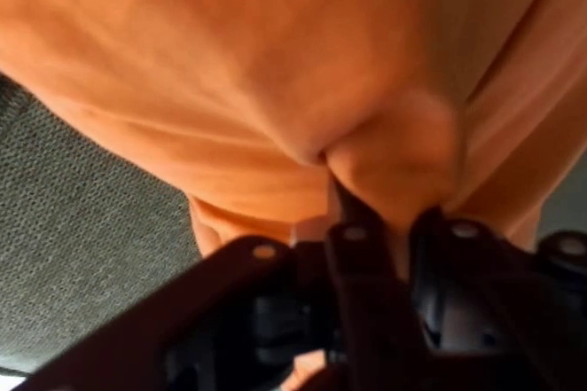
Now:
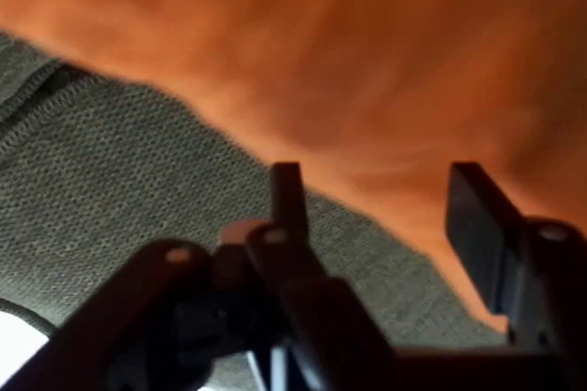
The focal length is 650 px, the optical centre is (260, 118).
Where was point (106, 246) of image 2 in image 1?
out of view
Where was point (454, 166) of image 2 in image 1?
moved
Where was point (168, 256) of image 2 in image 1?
on the gripper
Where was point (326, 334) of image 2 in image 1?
on the gripper
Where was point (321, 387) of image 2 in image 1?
on the gripper
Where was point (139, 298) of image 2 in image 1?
on the gripper
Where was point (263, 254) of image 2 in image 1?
on the gripper
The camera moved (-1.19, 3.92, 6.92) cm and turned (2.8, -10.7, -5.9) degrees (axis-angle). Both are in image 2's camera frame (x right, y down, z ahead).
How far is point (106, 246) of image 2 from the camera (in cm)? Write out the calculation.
In image 1: out of view, so can't triangulate
Estimated depth ~ 33.2 cm
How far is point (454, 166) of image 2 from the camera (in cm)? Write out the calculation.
In image 1: it moved, so can't triangulate
Estimated depth ~ 16.4 cm
